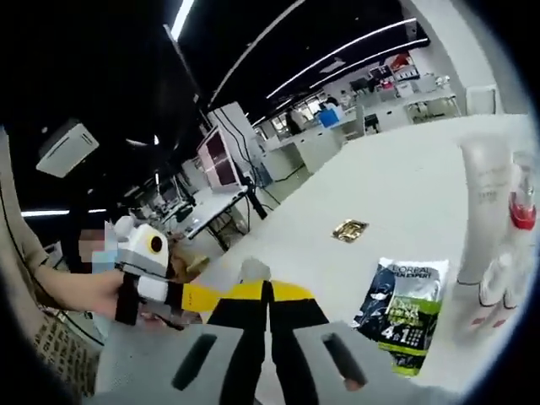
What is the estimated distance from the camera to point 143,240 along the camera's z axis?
0.591ft

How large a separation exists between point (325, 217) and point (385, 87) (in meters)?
4.77

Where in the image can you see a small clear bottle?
(494,287)

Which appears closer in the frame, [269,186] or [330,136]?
[330,136]

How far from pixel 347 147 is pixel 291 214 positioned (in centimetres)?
66.1

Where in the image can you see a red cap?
(520, 221)

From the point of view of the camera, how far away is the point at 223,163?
63.3 cm

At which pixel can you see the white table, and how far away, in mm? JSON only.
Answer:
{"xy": [396, 186], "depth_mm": 370}

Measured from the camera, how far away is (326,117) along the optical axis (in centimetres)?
254.9

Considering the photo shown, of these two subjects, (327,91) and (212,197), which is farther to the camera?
(327,91)

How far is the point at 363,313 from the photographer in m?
0.17

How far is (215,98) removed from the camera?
3908mm

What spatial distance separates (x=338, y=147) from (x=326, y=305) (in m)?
2.63

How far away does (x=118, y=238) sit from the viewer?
0.579 feet

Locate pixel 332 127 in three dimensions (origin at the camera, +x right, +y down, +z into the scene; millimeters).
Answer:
(977, -1123, 2385)

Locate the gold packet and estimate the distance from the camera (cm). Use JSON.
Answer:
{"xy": [348, 229], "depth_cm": 35.0}

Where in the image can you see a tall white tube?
(484,190)

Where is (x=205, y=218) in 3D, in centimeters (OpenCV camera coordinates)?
(-20.9, 5.3, 56.7)

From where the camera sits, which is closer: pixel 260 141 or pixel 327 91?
pixel 260 141

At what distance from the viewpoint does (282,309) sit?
7.5cm

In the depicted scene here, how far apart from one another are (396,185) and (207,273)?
23.26 inches

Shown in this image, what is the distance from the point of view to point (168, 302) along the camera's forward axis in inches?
4.95
